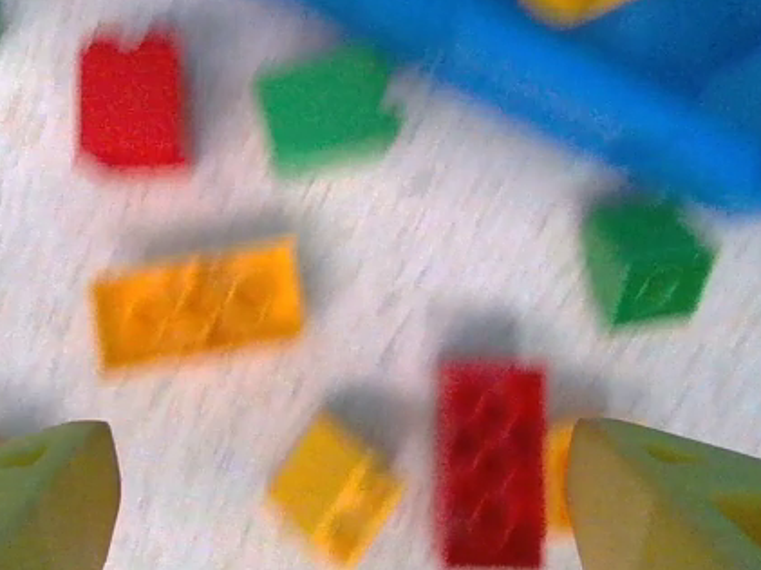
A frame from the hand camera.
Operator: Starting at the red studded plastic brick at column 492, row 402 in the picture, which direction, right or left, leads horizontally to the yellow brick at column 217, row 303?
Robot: left
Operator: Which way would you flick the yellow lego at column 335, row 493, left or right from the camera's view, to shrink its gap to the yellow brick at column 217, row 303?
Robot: left
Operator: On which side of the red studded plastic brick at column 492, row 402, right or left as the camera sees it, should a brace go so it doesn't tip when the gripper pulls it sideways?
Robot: left
